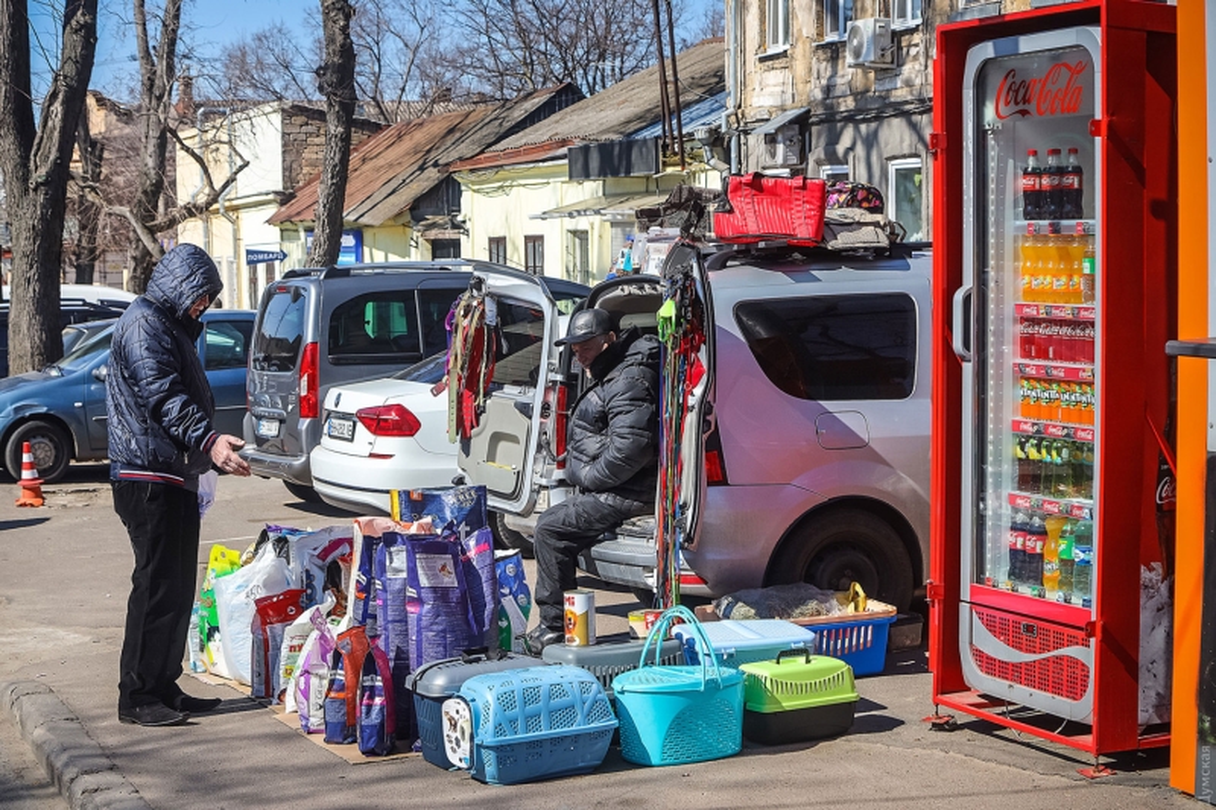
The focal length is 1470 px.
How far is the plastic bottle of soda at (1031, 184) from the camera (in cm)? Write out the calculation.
Edges: (1031, 148), (1031, 220)
Real size ≈ 29.4 cm
Size in pixels = 220 - 148 = 72 px
Depth = focal length · real size / size in pixels = 1470 · 29.4 / 72 = 600.2 cm
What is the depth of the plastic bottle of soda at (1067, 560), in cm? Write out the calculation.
Edges: (1068, 518), (1064, 602)
Real size ≈ 33.4 cm
Size in pixels = √((1068 - 1064)² + (602 - 518)²) = 84 px
Depth = focal length · real size / size in pixels = 1470 · 33.4 / 84 = 584.5 cm
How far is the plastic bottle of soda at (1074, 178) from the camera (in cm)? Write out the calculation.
Edges: (1072, 147), (1072, 219)
Real size ≈ 28.6 cm
Size in pixels = 219 - 147 = 72 px
Depth = focal length · real size / size in pixels = 1470 · 28.6 / 72 = 583.9 cm
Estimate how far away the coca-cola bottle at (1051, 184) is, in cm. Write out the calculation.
Edges: (1052, 148), (1051, 220)
Real size ≈ 28.8 cm
Size in pixels = √((1052 - 1051)² + (220 - 148)²) = 72 px
Depth = focal length · real size / size in pixels = 1470 · 28.8 / 72 = 588.0 cm
